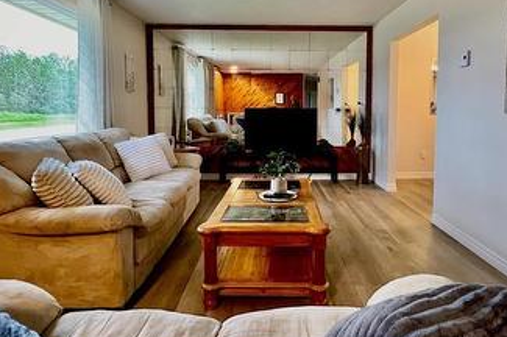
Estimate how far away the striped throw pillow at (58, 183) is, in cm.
177.1
